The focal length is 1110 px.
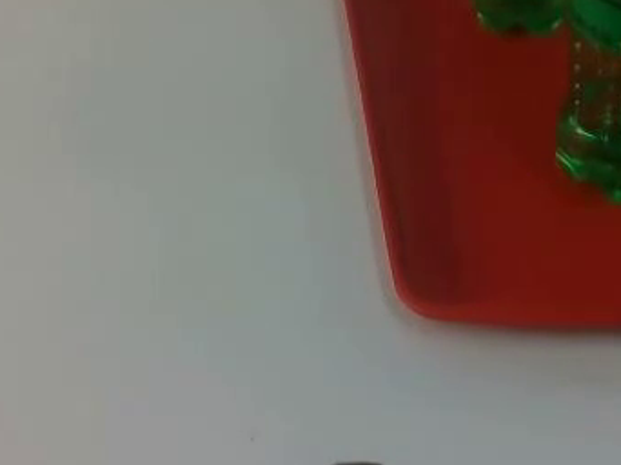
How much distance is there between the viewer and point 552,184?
1.683 feet

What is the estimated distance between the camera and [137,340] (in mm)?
481

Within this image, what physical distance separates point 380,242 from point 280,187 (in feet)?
0.194

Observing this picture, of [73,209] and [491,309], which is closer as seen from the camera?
[491,309]

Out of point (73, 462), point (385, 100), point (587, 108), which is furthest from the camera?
point (385, 100)

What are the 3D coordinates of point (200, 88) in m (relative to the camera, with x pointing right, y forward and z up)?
(-0.056, 0.579, 0.074)

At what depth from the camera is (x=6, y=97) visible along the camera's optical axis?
58.7cm

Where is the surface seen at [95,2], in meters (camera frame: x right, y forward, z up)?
(-0.118, 0.632, 0.127)

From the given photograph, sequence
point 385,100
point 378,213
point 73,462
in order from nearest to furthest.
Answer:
1. point 73,462
2. point 378,213
3. point 385,100

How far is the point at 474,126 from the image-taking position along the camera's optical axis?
0.542m

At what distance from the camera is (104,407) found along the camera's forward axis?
462 millimetres

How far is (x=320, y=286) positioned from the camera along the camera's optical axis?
491 mm

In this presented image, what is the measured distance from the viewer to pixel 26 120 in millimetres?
574

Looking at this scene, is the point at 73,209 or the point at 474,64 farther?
the point at 474,64

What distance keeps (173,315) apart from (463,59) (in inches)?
8.08

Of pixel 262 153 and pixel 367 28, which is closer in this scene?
pixel 262 153

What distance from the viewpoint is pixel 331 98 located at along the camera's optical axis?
1.858ft

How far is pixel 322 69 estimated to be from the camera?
1.906 feet

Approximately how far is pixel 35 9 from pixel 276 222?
212mm

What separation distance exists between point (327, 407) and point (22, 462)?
4.71 inches

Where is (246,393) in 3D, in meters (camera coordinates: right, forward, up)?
(-0.026, 0.459, -0.066)

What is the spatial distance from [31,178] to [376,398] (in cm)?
20.7

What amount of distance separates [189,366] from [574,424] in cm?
16.0
